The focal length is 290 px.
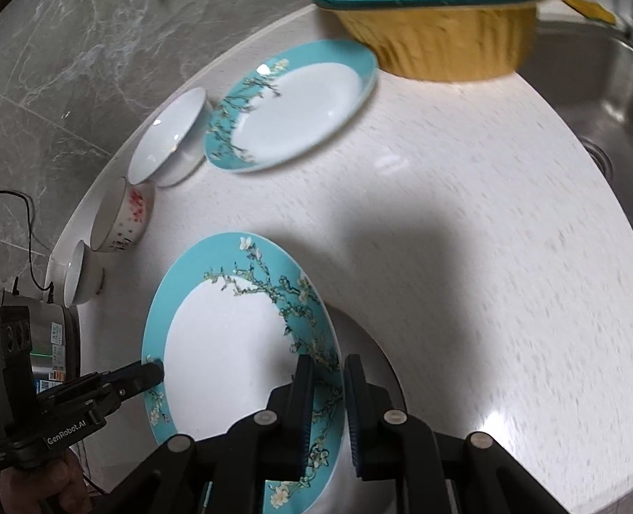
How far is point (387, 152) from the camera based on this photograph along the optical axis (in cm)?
23.2

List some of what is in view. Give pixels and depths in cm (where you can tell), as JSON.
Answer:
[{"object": "rice cooker", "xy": [53, 332]}, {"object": "steel sink", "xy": [626, 123]}, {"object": "small white bowl", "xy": [83, 272], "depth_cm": 34.6}]

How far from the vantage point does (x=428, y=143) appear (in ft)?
0.711

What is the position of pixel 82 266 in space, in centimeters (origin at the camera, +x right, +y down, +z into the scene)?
(-37.2, 0.1, 34.5)

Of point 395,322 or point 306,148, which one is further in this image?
point 306,148

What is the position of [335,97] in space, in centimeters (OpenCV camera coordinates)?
(2.0, -17.6, 27.9)

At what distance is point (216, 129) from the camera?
0.306 meters

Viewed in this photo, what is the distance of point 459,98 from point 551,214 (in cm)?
13.6

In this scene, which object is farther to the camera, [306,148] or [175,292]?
[306,148]

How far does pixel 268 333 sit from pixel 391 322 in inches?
3.39

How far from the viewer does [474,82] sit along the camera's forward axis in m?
0.212

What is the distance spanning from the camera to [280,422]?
0.072 meters

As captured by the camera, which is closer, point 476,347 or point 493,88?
point 476,347

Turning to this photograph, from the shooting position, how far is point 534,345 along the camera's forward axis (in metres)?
0.142

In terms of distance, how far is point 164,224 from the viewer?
354mm

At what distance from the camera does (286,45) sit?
0.355m

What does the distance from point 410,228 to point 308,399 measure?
15.5cm

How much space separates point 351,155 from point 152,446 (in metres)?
0.410
